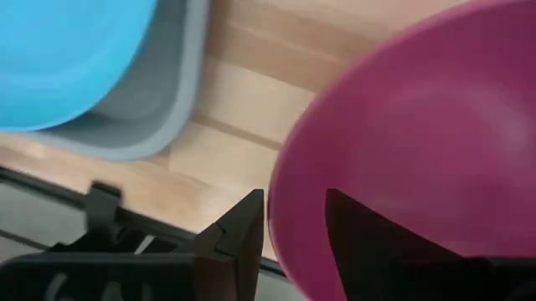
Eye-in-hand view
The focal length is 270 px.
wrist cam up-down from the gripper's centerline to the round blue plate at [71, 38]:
6 centimeters up.
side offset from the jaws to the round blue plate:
13 centimeters to the left.
